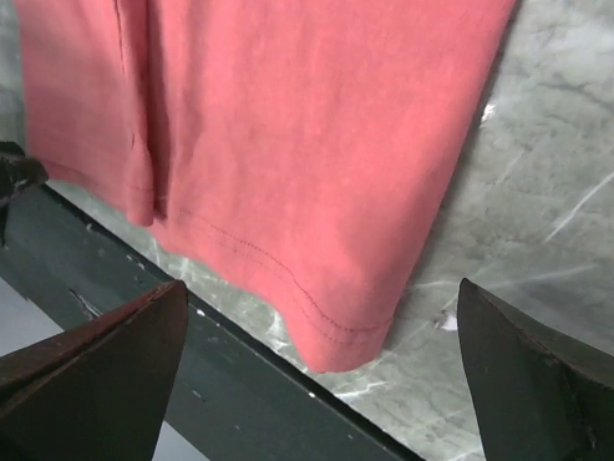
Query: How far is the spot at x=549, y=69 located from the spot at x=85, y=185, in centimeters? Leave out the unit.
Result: 25.9
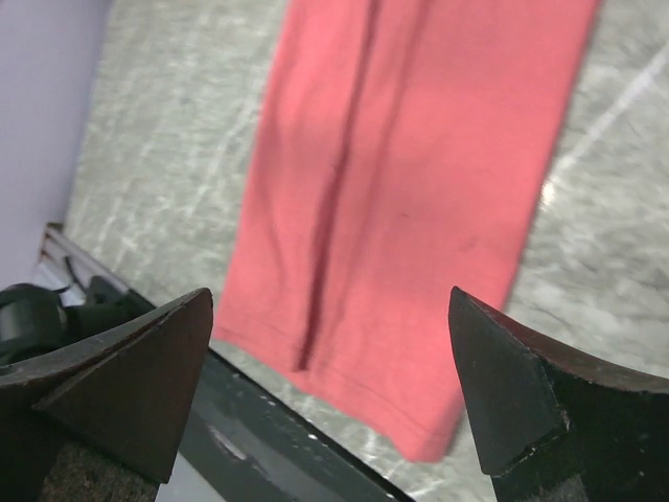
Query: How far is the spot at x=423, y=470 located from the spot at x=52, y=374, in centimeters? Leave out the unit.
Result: 28.3
